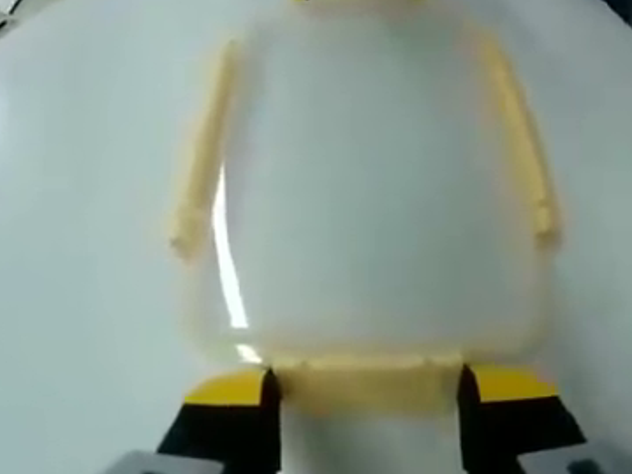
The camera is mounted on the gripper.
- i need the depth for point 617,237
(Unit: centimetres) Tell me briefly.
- Looks like 12.7cm.
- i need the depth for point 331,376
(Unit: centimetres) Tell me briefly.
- Looks like 12.1cm.
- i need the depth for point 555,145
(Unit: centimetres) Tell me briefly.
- Looks like 14.8cm.
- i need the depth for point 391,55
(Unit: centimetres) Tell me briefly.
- Looks like 18.1cm.
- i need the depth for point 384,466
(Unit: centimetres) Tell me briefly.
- Looks like 11.2cm.
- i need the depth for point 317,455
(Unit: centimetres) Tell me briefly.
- Looks like 11.6cm.
